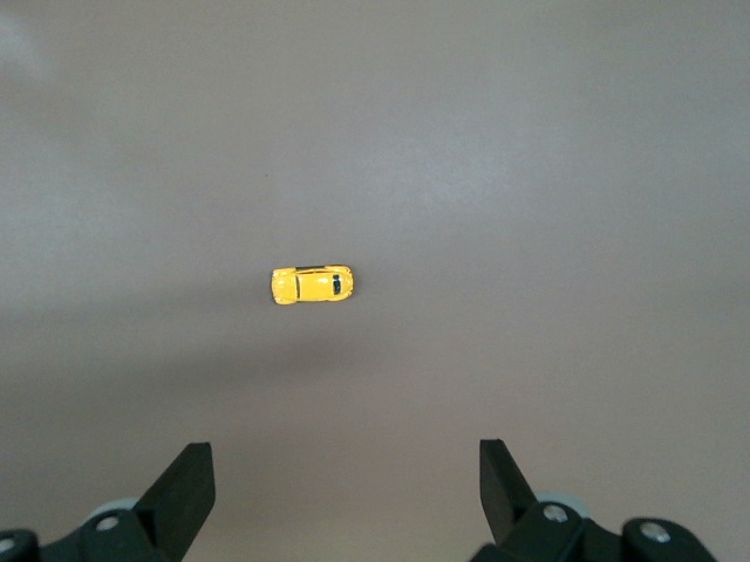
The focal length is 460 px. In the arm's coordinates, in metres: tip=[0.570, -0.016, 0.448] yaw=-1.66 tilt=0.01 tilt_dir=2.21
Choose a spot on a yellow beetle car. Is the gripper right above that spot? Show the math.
Yellow beetle car: pixel (316, 283)
Spot straight below the gripper: (368, 287)
Offset right in the image: about -0.064 m
Offset up in the image: about 0.009 m
Image right, in the arm's axes = (cos(yaw), sin(yaw)) = (cos(-1.66), sin(-1.66)) = (-0.089, -0.996)
Image up, in the arm's axes = (-sin(yaw), cos(yaw)) = (0.996, -0.089)
Move = offset right * image right + offset up * image up = -0.064 * (-0.089, -0.996) + 0.009 * (0.996, -0.089) = (0.015, 0.063) m
New position = tip + move = (0.570, -0.016) + (0.015, 0.063) = (0.585, 0.047) m
Length of the move = sqrt(0.015^2 + 0.063^2) = 0.065 m
Lined up (within 0.02 m)? 0.065 >= 0.02, so no
